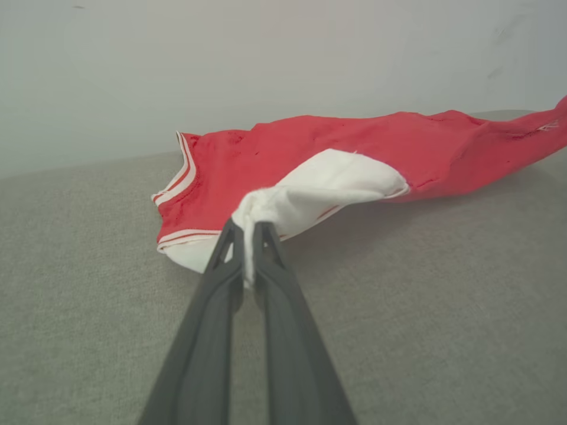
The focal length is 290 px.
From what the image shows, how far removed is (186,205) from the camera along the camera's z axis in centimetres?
26.9

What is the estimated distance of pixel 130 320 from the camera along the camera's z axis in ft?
0.61

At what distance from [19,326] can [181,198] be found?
0.507 ft

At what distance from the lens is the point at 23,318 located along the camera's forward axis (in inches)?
7.12

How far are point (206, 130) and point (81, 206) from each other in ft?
1.00

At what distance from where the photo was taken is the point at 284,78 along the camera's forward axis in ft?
1.71

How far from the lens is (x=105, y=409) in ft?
0.49

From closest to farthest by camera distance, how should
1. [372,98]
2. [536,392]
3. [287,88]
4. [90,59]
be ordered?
[536,392] → [90,59] → [287,88] → [372,98]

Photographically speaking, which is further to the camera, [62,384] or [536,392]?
[536,392]

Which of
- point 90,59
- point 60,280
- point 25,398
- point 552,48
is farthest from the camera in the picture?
point 552,48

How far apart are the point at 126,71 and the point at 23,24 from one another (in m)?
0.14

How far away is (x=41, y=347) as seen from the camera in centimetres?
16.9

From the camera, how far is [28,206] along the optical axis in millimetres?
273

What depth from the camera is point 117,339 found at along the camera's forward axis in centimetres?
17.7

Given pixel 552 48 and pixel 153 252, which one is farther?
pixel 552 48

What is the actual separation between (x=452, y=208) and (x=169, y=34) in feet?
1.48

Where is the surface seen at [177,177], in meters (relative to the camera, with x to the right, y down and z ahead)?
(-0.112, -0.038, 0.298)

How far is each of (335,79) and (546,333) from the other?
1.635 ft

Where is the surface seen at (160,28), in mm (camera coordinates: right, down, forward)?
(-183, -278, 406)

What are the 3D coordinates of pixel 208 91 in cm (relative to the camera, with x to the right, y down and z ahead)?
(-13.1, -21.2, 48.9)

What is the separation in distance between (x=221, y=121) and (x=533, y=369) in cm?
51.6

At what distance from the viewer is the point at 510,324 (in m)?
0.21

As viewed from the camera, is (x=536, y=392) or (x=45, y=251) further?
(x=45, y=251)
